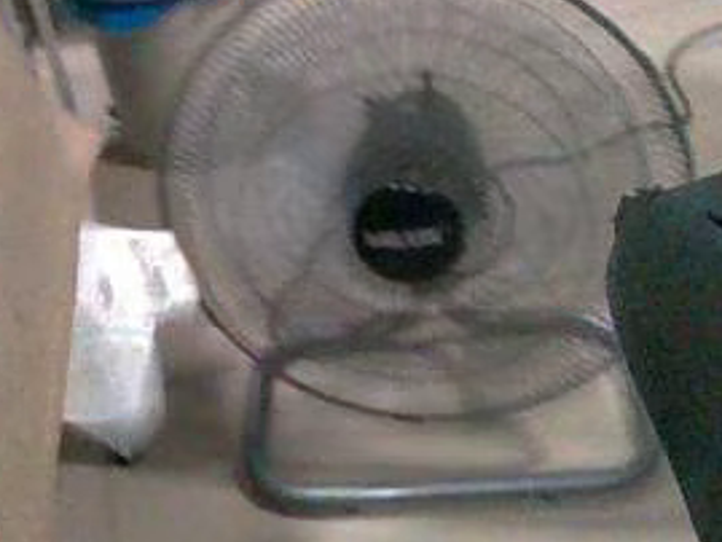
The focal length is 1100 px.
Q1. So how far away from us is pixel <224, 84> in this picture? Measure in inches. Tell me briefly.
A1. Seen from the camera, pixel <224, 84> lies at a depth of 35.4 in.

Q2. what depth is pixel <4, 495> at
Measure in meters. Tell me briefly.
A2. The depth of pixel <4, 495> is 0.299 m.

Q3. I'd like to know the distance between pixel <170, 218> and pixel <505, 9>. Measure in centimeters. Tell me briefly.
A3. Taking depth into account, pixel <170, 218> and pixel <505, 9> are 33.6 cm apart.

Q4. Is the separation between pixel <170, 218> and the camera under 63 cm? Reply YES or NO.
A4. NO.

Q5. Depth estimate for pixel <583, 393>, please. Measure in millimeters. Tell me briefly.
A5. Relative to the camera, pixel <583, 393> sits at a depth of 1135 mm.

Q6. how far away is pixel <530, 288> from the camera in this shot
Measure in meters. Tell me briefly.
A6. The distance between the lens and pixel <530, 288> is 0.986 m.

